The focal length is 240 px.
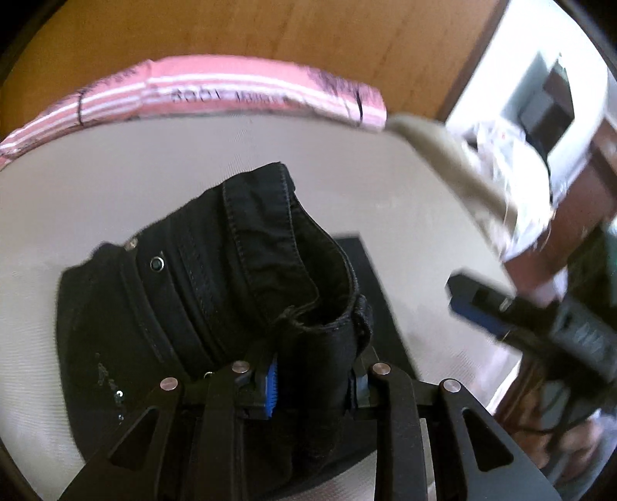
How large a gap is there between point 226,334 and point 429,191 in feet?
1.54

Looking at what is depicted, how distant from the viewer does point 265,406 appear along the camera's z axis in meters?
0.07

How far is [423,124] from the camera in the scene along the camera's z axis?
567mm

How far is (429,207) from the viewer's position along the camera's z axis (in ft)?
1.31

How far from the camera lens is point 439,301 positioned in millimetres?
279

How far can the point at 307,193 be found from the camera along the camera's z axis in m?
0.30

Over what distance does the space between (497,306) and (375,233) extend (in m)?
0.18

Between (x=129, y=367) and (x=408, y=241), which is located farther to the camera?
(x=408, y=241)

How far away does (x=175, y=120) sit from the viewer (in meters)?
0.30

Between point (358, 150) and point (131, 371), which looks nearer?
point (131, 371)

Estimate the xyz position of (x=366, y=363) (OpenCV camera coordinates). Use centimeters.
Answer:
(2.3, 4.1, 8.7)

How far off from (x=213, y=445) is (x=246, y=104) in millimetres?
452

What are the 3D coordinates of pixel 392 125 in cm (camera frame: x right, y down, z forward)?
(24.3, -40.0, 58.8)

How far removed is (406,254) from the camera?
0.991 feet

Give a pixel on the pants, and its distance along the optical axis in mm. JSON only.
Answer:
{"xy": [216, 293], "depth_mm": 131}

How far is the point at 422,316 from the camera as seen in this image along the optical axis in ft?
0.84

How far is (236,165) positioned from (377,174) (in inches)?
9.57

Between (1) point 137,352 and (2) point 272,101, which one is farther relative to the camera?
(2) point 272,101
